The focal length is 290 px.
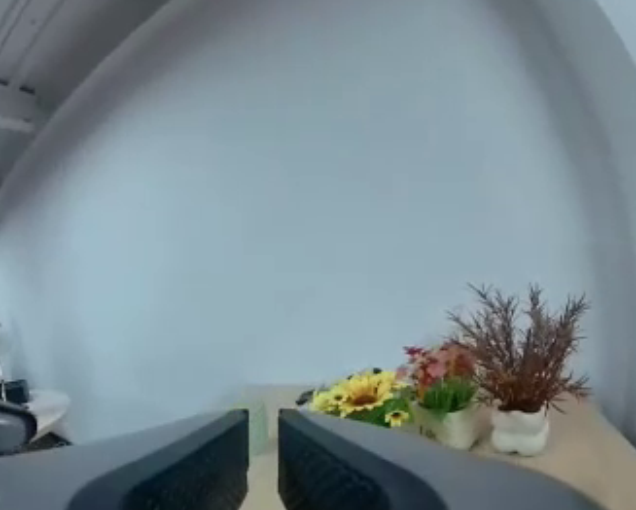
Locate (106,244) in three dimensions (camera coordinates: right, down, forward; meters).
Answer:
(-1.137, -0.069, 1.336)

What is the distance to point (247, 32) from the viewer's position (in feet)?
3.48

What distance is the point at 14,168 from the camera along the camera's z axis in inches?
73.54

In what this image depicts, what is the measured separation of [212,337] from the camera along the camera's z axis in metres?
1.10

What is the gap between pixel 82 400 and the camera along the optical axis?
4.773 ft

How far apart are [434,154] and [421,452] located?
0.91 m

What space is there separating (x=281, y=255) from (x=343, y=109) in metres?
0.54

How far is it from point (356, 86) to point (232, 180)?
1.833ft

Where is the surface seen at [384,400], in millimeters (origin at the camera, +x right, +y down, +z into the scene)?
(108, 223, 429)

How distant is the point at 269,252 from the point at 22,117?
92.61 inches

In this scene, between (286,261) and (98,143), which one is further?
(98,143)

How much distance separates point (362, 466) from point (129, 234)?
1.54 meters

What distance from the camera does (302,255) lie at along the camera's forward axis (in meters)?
0.98

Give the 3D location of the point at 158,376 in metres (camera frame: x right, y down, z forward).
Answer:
(-0.751, 0.587, 1.204)

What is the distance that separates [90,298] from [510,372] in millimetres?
1897

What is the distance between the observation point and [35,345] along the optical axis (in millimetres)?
1713

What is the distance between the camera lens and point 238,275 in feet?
3.49

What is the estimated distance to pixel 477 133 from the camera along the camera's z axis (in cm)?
80.7

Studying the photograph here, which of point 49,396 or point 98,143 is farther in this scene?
point 98,143

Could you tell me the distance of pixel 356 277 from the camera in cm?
92.0

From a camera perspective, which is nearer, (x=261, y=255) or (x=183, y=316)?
(x=261, y=255)
